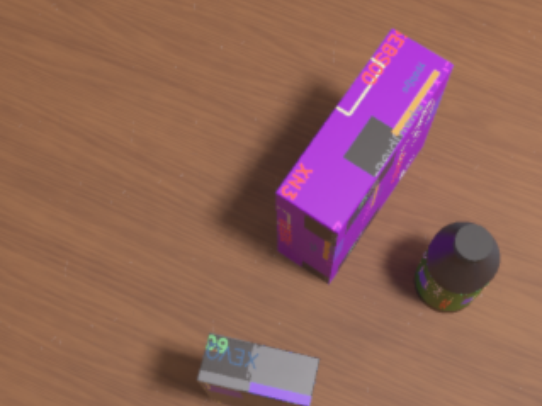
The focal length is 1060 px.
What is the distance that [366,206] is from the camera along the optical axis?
889 mm

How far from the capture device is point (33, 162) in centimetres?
105.1

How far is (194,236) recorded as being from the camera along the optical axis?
1.03 metres

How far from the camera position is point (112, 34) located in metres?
1.09

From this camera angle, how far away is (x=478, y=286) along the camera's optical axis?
2.932 feet

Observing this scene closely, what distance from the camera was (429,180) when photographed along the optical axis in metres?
1.04

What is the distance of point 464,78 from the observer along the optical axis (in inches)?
42.02

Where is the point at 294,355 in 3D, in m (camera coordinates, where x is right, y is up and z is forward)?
(0.018, -0.117, 0.820)

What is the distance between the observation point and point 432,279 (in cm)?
91.8

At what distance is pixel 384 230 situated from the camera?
1.03 m
